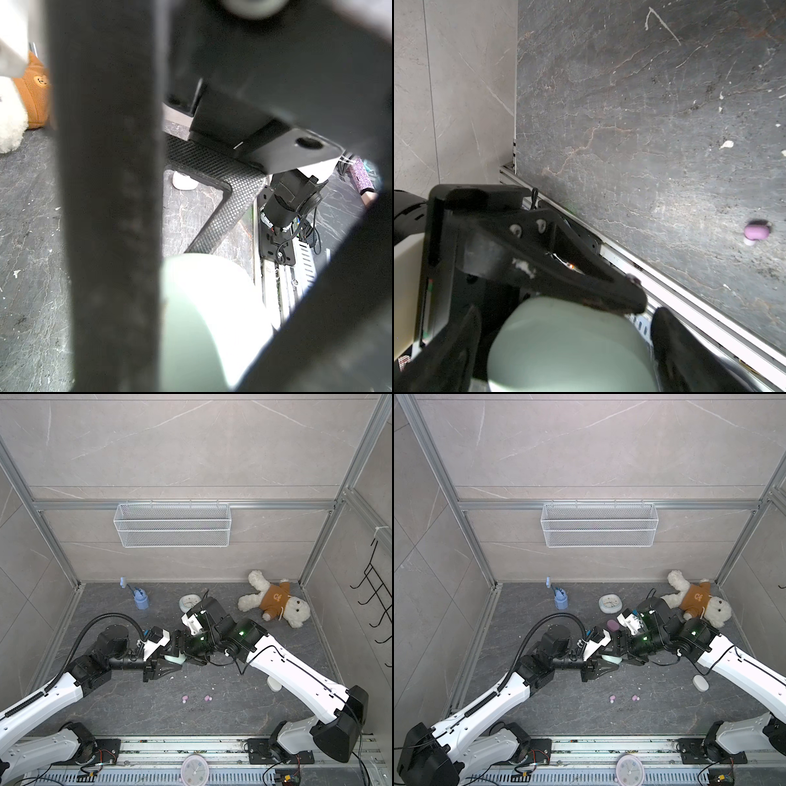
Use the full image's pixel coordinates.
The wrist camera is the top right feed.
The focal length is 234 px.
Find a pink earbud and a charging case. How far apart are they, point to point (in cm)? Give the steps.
Pink earbud: pixel (757, 232), depth ≈ 25.1 cm
Charging case: pixel (564, 343), depth ≈ 8.0 cm
Difference across the image ≈ 20.6 cm
Depth difference = 25.1 - 8.0 = 17.1 cm
Straight-line distance = sqrt(difference across the image^2 + depth difference^2) = sqrt(20.6^2 + 17.1^2) = 26.8 cm
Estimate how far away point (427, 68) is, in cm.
53.1
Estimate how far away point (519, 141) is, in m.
0.622
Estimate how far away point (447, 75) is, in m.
0.561
